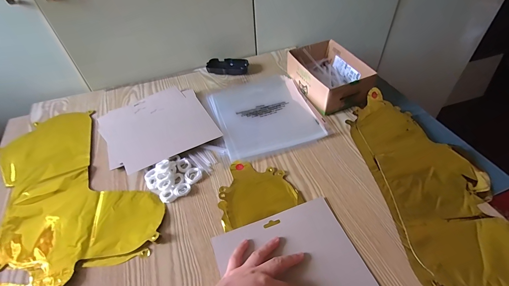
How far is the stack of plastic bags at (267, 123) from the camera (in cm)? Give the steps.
Endpoints: (224, 142), (321, 116)
True size ≈ 22.7 cm
Size in pixels = √((321 - 224)² + (142 - 116)²) = 100 px
Focal length ≈ 270 px
Depth = focal length × true size / size in pixels = 270 × 22.7 / 100 = 61.3 cm
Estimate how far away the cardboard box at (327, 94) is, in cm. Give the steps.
Endpoints: (288, 74), (377, 74)
True size ≈ 20.7 cm
Size in pixels = 377 - 288 = 89 px
Depth = focal length × true size / size in pixels = 270 × 20.7 / 89 = 62.8 cm
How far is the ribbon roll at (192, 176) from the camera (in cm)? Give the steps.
Endpoints: (184, 176), (202, 176)
True size ≈ 3.3 cm
Size in pixels = 202 - 184 = 18 px
Depth = focal length × true size / size in pixels = 270 × 3.3 / 18 = 49.5 cm
